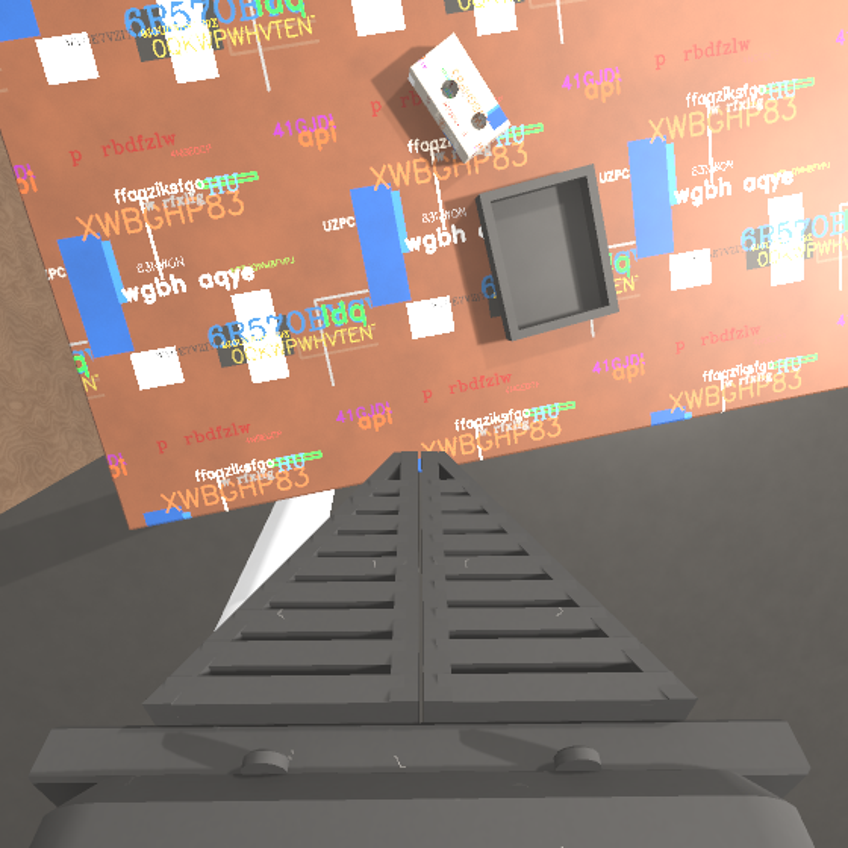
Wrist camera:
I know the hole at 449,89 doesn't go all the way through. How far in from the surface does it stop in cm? Approximately 1.7cm
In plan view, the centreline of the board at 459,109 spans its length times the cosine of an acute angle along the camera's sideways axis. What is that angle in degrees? Approximately 53 deg
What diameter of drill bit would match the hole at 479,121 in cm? Approximately 1.1cm
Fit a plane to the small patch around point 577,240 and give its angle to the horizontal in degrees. Approximately 0 deg
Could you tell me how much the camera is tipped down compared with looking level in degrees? Approximately 76 deg
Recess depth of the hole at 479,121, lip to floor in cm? Approximately 1.1cm
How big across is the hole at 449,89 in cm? Approximately 1.2cm
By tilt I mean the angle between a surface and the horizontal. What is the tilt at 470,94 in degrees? Approximately 0 deg
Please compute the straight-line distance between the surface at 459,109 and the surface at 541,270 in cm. Approximately 12.1cm
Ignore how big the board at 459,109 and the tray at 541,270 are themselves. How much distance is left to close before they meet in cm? Approximately 2.4cm
